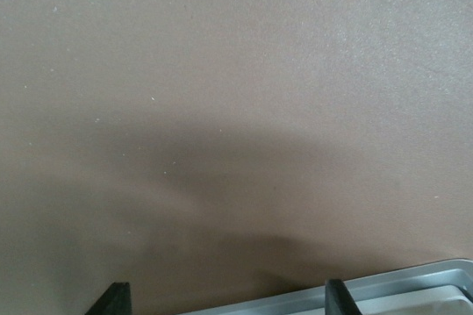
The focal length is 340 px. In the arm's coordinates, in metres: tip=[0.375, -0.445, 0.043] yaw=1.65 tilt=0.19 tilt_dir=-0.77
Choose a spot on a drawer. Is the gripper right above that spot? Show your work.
Drawer: at (424, 297)
Going straight down, the gripper lands at: (246, 242)
Error right in the image ≈ 0.100 m
Error up in the image ≈ -0.017 m
Image right, in the arm's axes = (cos(yaw), sin(yaw)) = (cos(1.65), sin(1.65)) = (-0.079, 0.997)
Image up, in the arm's axes = (-sin(yaw), cos(yaw)) = (-0.997, -0.079)
Move = error right × image right + error up × image up = 0.100 × (-0.079, 0.997) + (-0.017) × (-0.997, -0.079) = (0.009, 0.101) m
New position = tip + move = (0.375, -0.445) + (0.009, 0.101) = (0.384, -0.344) m
Distance to move = √(0.009² + 0.101²) = 0.101 m
Lined up (within 0.02 m)? 0.101 ≥ 0.02, so no
